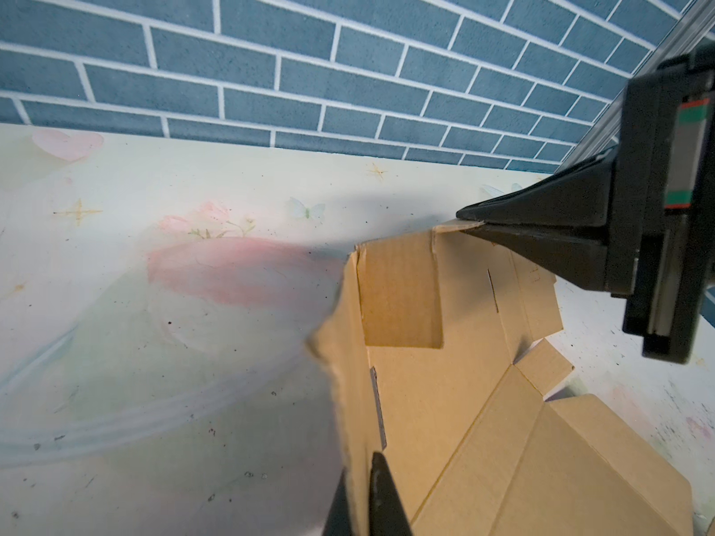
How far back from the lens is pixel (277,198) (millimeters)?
347 mm.
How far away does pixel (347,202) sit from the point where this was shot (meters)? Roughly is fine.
0.38 m.
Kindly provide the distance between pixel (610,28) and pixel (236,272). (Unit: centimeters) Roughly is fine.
65 cm.
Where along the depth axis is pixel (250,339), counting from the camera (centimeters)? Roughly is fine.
23 cm.
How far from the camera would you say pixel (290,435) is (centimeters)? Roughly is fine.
20 cm.
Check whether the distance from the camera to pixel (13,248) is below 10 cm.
No.
